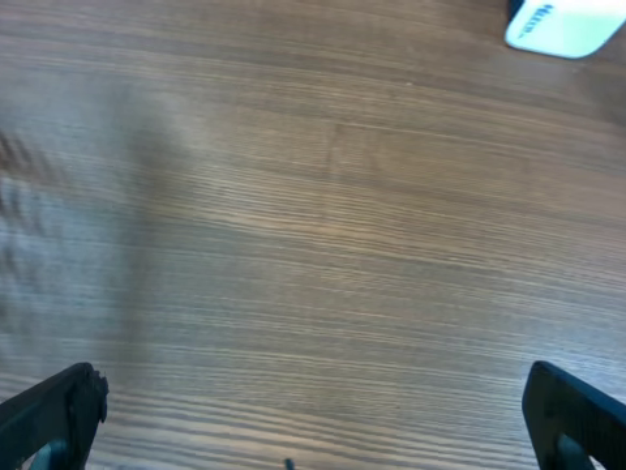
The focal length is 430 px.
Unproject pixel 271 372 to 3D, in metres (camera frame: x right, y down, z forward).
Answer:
(-0.029, 0.096, 0.294)

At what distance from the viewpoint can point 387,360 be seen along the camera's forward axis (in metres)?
0.30

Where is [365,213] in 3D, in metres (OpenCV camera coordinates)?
(0.041, -0.017, 0.329)

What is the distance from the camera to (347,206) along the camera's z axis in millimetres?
329

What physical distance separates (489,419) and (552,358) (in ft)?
0.23

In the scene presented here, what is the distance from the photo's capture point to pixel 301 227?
321 millimetres

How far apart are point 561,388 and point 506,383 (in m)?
0.26

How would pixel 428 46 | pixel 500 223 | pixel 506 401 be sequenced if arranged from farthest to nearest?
pixel 428 46
pixel 500 223
pixel 506 401

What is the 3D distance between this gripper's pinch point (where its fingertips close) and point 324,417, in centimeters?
21.7

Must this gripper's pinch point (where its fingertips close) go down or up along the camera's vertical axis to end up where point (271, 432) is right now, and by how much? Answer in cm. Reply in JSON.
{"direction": "down", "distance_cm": 10.0}

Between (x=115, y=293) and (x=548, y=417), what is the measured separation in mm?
279

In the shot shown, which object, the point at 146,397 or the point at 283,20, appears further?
the point at 283,20

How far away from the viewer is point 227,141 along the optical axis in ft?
1.08

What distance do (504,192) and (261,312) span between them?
21.9cm

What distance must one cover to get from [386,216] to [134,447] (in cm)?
23.8

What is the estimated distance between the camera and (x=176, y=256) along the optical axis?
305 mm

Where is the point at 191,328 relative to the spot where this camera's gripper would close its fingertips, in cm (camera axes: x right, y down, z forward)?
(-8.4, 3.1, 19.9)

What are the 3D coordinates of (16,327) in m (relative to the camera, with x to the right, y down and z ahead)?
(-0.199, 0.062, 0.281)

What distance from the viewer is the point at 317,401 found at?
0.29 m

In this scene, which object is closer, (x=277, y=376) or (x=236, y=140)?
(x=277, y=376)

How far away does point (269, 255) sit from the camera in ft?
1.03

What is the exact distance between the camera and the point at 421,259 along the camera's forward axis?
32.6cm

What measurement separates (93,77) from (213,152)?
11.2 centimetres

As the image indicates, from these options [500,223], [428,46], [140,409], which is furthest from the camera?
[428,46]

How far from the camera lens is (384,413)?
296 mm

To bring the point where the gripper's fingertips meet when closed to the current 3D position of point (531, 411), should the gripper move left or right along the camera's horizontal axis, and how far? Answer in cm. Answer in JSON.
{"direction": "right", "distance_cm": 4.9}

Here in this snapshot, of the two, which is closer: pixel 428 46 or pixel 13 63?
pixel 13 63
